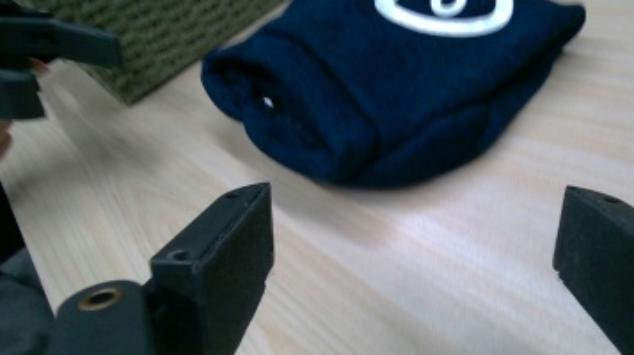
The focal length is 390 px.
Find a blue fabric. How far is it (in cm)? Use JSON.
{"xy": [396, 98], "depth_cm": 18.6}
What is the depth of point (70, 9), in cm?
30.4
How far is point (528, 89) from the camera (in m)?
0.203
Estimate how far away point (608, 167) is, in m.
0.160
